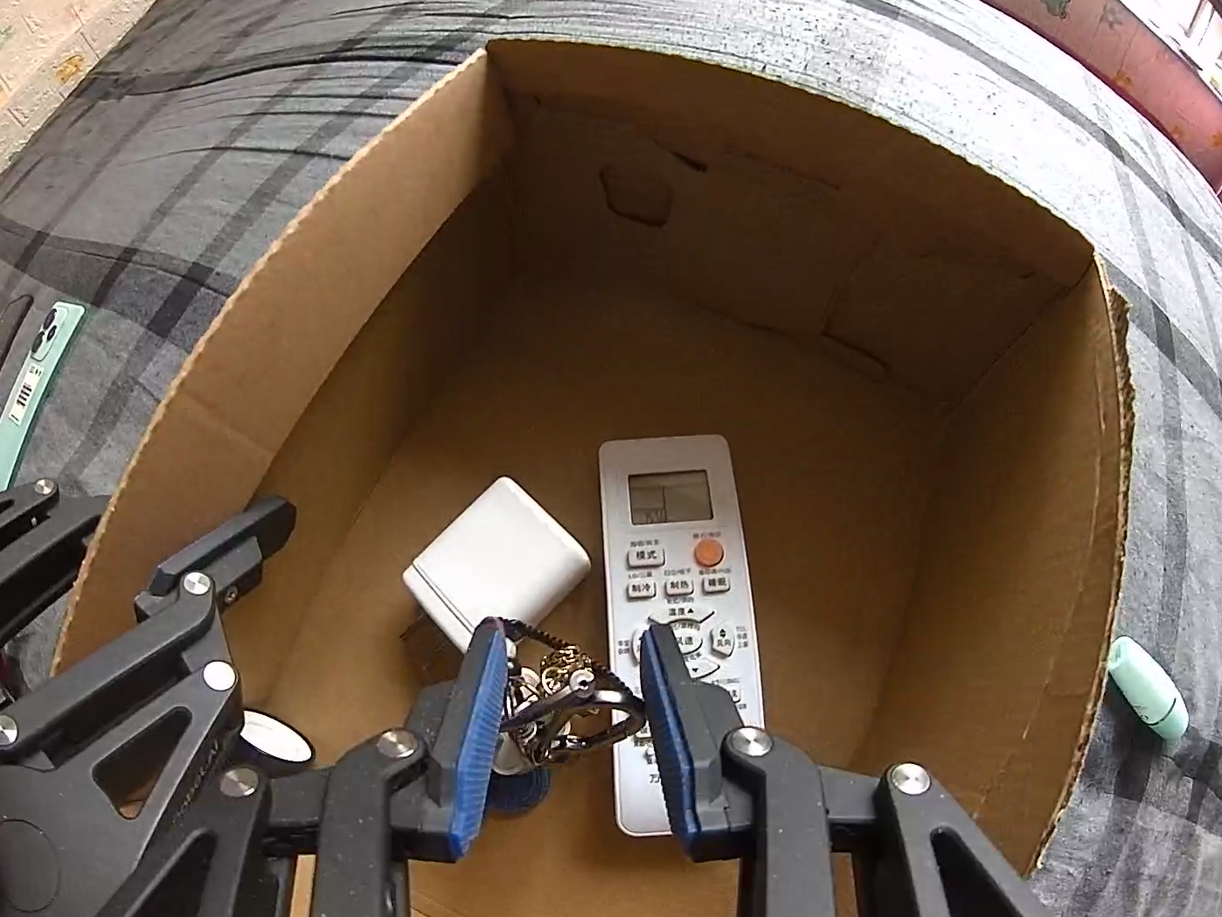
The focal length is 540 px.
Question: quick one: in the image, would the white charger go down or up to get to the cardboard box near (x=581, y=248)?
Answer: up

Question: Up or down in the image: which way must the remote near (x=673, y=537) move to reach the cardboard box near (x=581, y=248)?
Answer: up

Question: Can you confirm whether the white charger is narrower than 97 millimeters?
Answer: yes

